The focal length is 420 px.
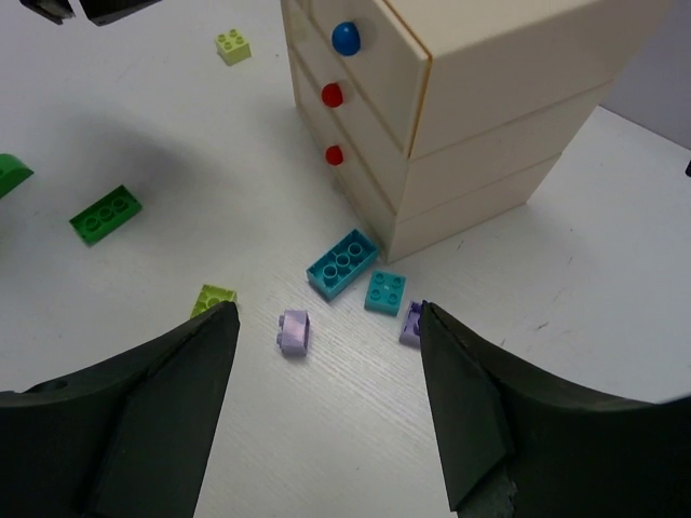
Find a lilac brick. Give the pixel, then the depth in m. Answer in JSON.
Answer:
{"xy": [294, 331], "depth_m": 0.355}

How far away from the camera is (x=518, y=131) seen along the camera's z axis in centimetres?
29.9

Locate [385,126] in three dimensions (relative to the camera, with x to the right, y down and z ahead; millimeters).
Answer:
(26, -90, 274)

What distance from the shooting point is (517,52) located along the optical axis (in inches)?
8.79

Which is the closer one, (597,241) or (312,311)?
(312,311)

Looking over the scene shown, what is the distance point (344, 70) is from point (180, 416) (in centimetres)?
26.9

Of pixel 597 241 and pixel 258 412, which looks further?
pixel 597 241

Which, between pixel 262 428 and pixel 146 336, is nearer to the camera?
pixel 262 428

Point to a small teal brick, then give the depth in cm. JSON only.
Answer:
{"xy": [385, 292], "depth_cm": 38.4}

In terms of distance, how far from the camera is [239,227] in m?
0.432

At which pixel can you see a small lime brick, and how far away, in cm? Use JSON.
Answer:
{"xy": [232, 45], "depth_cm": 51.4}

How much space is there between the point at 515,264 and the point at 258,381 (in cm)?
26.8

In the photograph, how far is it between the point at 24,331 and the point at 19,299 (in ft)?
0.113

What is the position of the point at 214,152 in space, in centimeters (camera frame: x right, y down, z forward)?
(-14.7, -12.6, 47.1)

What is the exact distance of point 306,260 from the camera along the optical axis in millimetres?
417

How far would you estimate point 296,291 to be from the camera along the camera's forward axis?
403mm

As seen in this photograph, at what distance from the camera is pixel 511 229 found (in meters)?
0.433

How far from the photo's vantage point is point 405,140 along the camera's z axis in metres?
0.255

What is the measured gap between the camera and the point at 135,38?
1.804ft

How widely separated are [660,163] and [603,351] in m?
0.242
